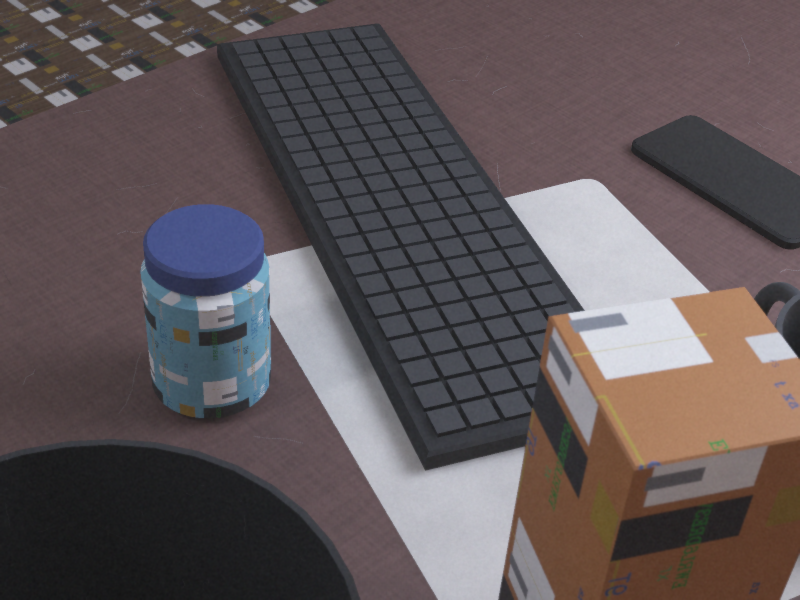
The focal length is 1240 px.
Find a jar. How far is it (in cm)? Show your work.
Position in the image: (207, 310)
Edges: (204, 204), (207, 417)
Size in pixels = √((207 − 204)² + (417 − 204)²) = 213 px
Physical size ≈ 11.1 cm
Distance = focal length × physical size / size in pixels = 1240 × 11.1 / 213 = 64.6 cm
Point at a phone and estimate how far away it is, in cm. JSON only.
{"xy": [727, 176], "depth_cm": 84.5}
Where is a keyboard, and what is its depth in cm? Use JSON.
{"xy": [405, 234], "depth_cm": 76.1}
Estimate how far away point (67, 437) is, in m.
0.643
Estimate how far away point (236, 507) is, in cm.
49.4
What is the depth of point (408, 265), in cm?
74.0
